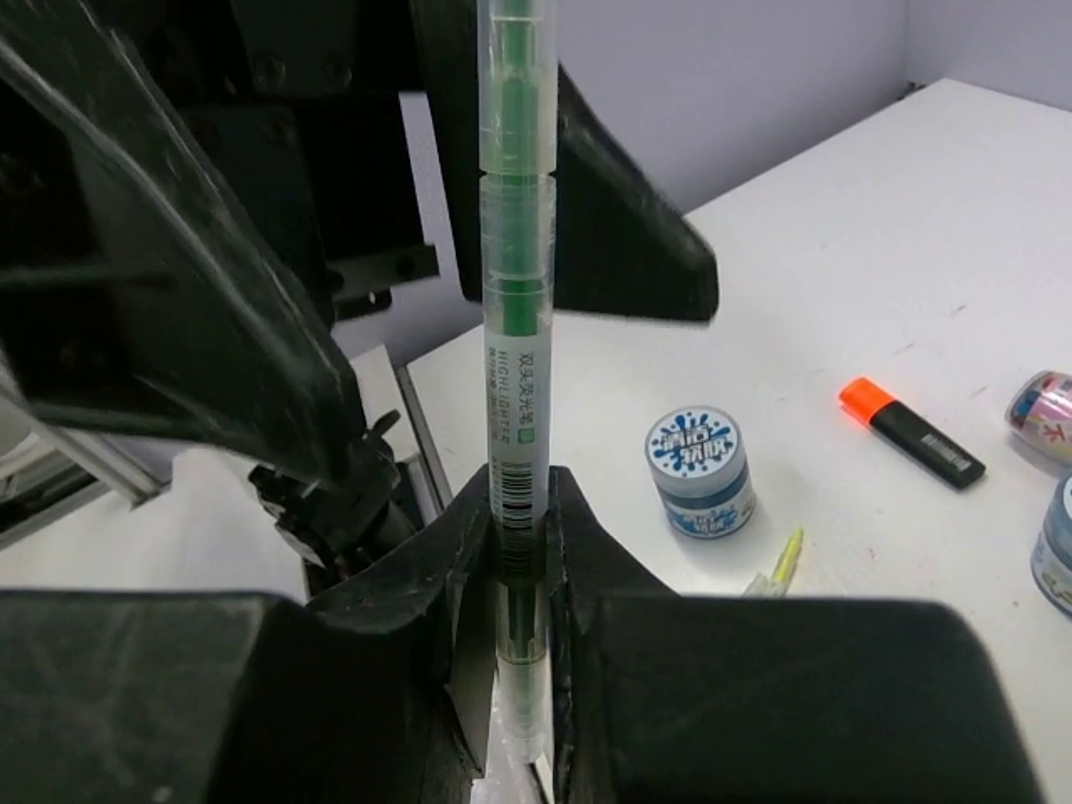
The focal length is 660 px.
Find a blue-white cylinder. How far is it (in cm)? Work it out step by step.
Position in the image: (694, 448)
Edge pixels: (683, 409), (720, 536)
Apparent size = √((720 − 683)² + (536 − 409)²) = 132 px
Physical size ≈ 9.0 cm
Depth = focal length × physical size ÷ apparent size = 660 × 9.0 ÷ 132 = 45.0 cm
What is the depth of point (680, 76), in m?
0.692
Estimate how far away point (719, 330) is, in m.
0.590
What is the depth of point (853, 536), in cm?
42.2
